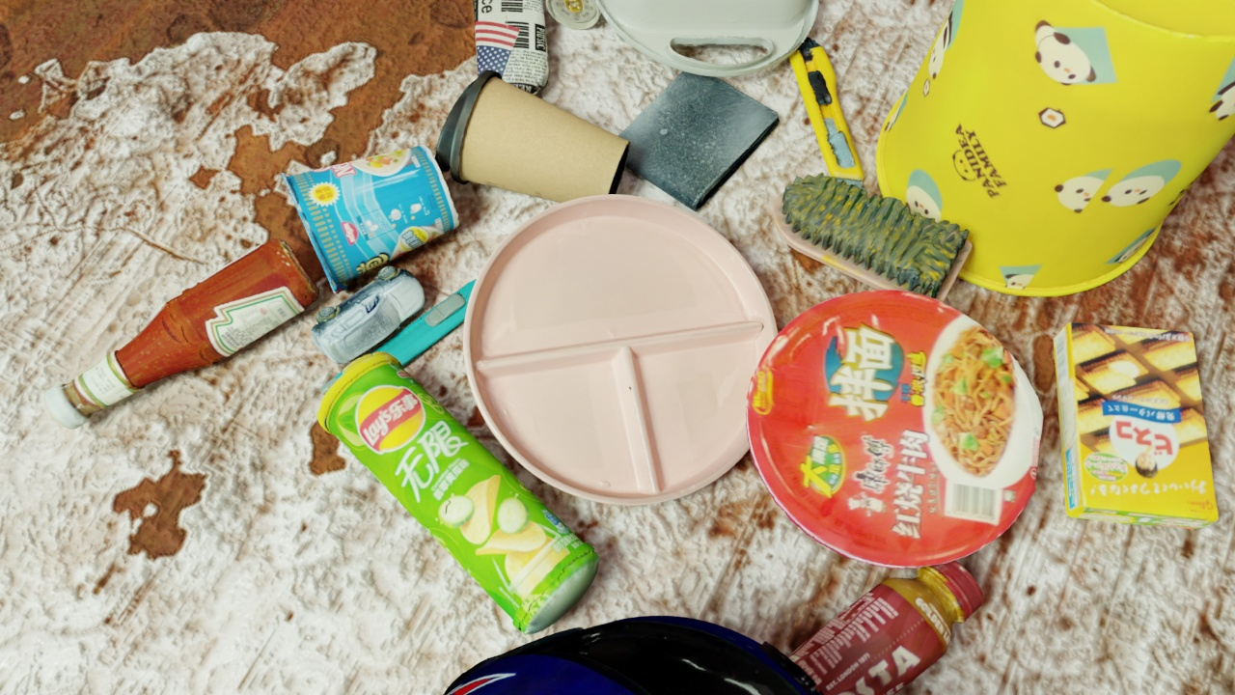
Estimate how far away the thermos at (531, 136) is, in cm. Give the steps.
Opposite edges: (451, 110), (615, 192)
Actual span across the view ≈ 14.7 cm
Span in pixels = sqrt((615 - 451)^2 + (192 - 110)^2) = 183 px
Focal length ≈ 890 px
Depth = focal length * actual span / span in pixels = 890 * 14.7 / 183 = 71.5 cm
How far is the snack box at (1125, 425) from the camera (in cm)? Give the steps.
Opposite edges: (1136, 327), (1136, 523)
Actual span across the view ≈ 13.8 cm
Span in pixels = 523 - 327 = 196 px
Depth = focal length * actual span / span in pixels = 890 * 13.8 / 196 = 62.7 cm
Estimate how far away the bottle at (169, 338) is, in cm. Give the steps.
Opposite edges: (54, 416), (301, 266)
Actual span across the view ≈ 21.9 cm
Span in pixels = sqrt((301 - 54)^2 + (416 - 266)^2) = 289 px
Depth = focal length * actual span / span in pixels = 890 * 21.9 / 289 = 67.4 cm
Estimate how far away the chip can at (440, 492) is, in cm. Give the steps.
Opposite edges: (342, 373), (573, 605)
Actual span across the view ≈ 22.4 cm
Span in pixels = sqrt((573 - 342)^2 + (605 - 373)^2) = 327 px
Depth = focal length * actual span / span in pixels = 890 * 22.4 / 327 = 61.0 cm
